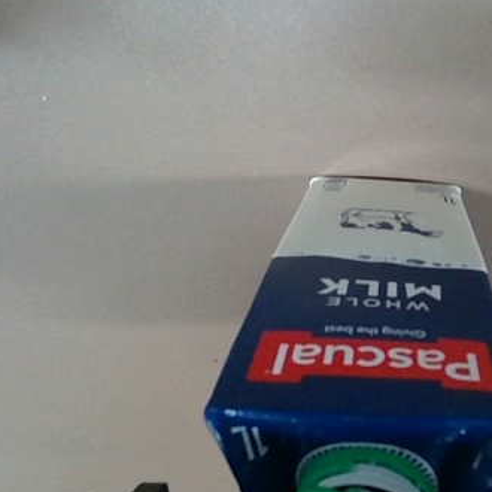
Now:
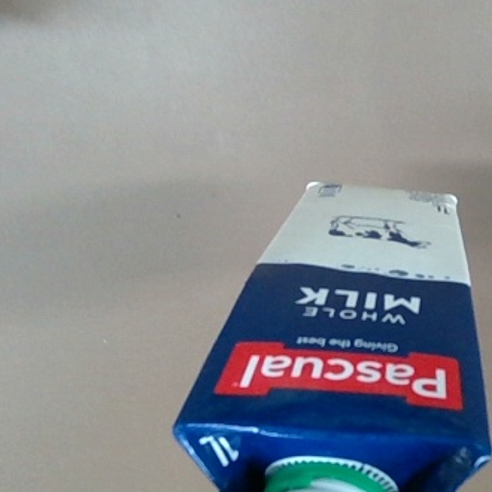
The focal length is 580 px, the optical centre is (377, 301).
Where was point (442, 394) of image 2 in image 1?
moved
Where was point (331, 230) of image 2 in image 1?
moved
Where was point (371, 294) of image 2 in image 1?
moved
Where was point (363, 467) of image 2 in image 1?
moved
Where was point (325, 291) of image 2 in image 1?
moved
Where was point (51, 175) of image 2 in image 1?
[20, 279]
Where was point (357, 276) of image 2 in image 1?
moved
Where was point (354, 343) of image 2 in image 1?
moved
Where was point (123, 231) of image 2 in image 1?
[127, 369]
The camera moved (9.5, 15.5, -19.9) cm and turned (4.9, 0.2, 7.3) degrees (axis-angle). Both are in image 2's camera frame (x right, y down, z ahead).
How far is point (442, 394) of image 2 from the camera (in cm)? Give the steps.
Match in image 1: it moved, so can't triangulate
Depth by eye ~ 12.9 cm
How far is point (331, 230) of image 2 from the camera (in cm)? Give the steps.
Match in image 1: it moved, so can't triangulate
Depth by eye ~ 20.2 cm
